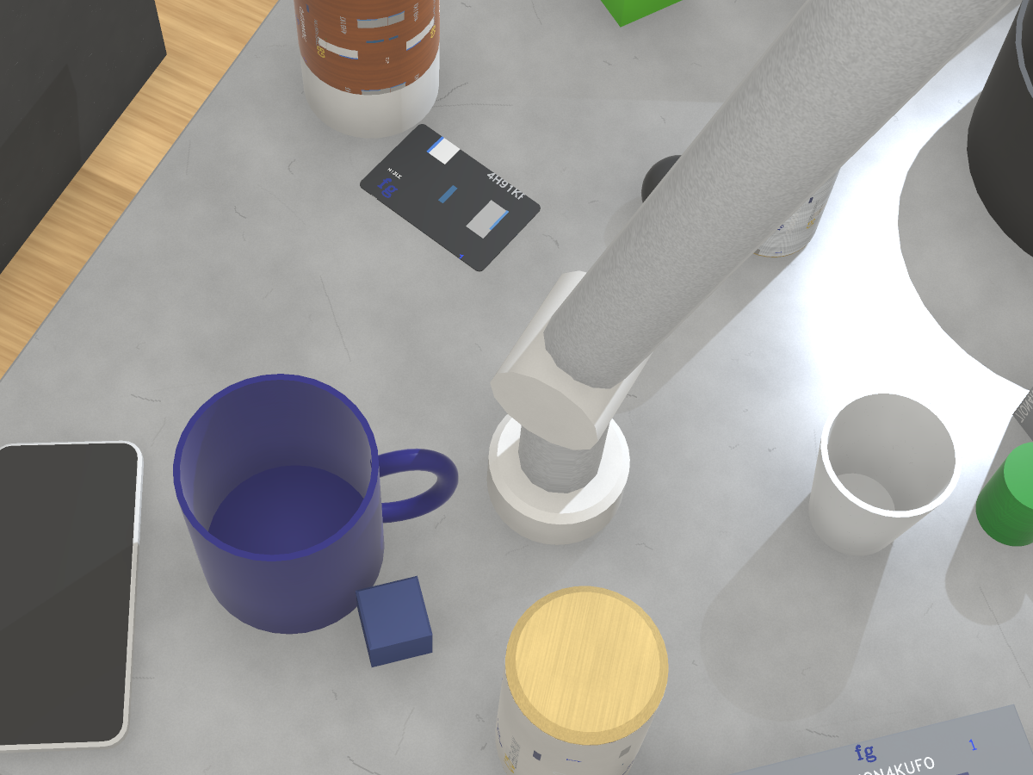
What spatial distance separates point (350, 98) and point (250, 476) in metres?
0.213

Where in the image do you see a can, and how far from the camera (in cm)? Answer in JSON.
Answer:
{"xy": [579, 685], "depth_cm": 66.4}

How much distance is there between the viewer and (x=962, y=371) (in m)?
0.873

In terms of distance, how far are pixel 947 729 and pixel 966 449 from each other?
0.544 feet

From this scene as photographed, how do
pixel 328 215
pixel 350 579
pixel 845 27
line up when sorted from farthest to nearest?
pixel 328 215, pixel 350 579, pixel 845 27

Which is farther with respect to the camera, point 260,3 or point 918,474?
point 260,3

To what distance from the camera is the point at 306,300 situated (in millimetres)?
874

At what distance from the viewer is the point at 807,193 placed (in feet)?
1.688

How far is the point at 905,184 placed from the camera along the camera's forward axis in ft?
3.030

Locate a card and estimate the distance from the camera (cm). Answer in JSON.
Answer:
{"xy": [450, 197], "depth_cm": 90.5}

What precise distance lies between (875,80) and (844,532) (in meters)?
0.385

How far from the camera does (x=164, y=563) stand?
806 millimetres

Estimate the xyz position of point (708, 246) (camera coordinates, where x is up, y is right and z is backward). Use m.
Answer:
(0.047, 0.063, -0.552)

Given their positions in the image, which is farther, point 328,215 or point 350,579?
point 328,215

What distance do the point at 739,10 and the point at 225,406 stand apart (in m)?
0.413

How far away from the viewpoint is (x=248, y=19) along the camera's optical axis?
1708 millimetres

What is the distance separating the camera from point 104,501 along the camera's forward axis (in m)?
0.810

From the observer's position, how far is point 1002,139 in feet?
2.882

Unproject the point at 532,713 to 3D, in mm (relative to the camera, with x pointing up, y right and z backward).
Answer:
(-129, 6, -659)
